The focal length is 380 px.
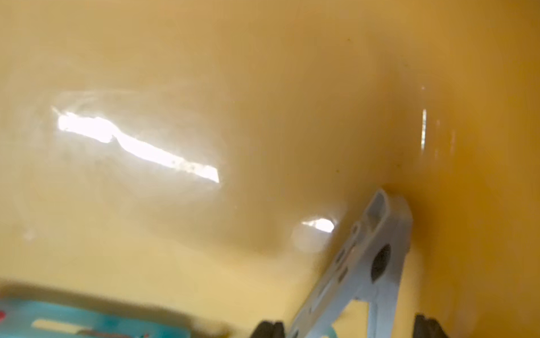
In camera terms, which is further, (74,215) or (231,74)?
(74,215)

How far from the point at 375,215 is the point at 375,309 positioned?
0.025m

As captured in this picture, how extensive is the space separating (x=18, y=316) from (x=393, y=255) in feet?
0.347

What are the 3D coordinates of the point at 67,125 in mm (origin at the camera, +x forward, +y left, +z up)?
(108, 49, 11)

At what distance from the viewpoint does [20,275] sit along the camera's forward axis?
0.131 metres

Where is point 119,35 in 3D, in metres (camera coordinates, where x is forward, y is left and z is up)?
(0.096, 0.034, 0.030)

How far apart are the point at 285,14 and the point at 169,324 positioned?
0.096 metres

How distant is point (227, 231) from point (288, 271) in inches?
0.88

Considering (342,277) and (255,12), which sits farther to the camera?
(342,277)

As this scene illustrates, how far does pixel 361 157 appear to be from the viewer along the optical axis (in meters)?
0.106

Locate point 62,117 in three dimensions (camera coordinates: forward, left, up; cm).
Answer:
(10.7, 5.0, 1.3)

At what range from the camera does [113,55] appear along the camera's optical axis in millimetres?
98

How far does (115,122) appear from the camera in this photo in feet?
0.352

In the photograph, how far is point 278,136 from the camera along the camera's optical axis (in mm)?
106

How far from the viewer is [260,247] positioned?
0.398ft

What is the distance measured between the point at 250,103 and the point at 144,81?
2.6cm

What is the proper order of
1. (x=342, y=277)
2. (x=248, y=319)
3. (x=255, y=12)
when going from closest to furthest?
(x=255, y=12)
(x=342, y=277)
(x=248, y=319)

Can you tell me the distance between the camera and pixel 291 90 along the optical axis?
0.327ft

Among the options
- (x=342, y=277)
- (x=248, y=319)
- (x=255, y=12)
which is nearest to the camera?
(x=255, y=12)

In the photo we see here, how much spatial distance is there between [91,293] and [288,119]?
0.078 meters

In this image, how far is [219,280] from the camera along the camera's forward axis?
0.128 m

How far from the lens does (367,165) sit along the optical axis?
4.20 inches

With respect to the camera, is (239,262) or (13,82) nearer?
(13,82)
